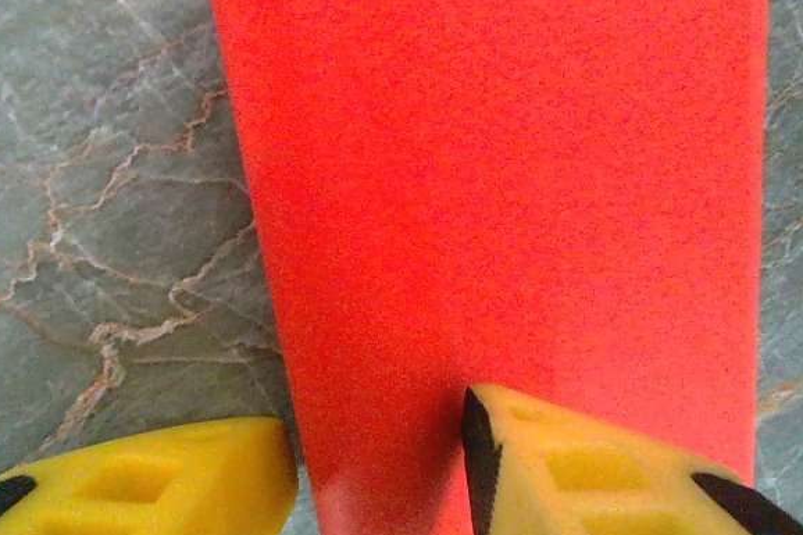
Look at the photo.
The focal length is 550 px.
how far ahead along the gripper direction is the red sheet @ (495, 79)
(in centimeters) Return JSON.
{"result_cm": 1.3}
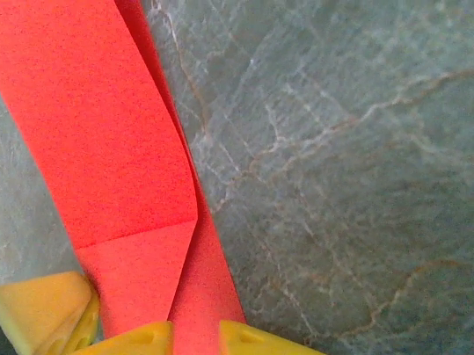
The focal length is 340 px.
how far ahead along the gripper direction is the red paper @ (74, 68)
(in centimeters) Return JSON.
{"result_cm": 5.6}
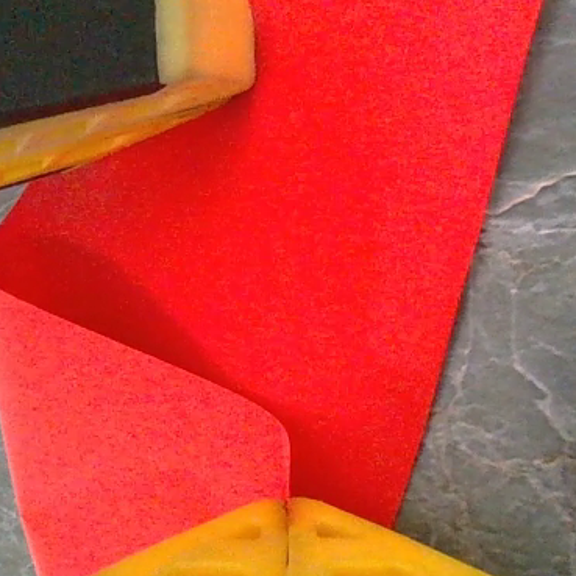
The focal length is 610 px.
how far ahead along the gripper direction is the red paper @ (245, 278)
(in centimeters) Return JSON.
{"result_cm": 2.6}
